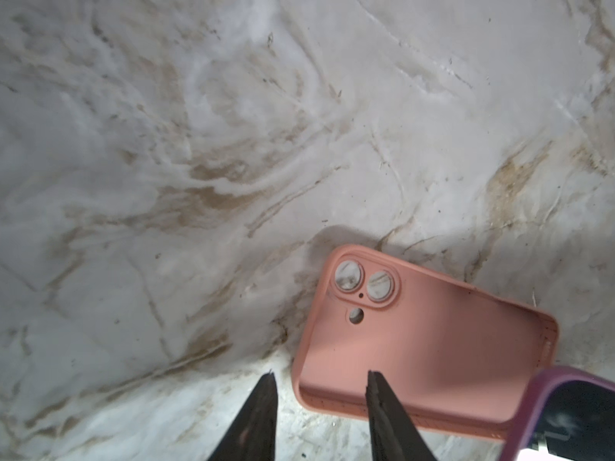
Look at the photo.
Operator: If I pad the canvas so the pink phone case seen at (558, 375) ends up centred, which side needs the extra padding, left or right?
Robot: Right
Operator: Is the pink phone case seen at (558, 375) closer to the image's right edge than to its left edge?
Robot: Yes
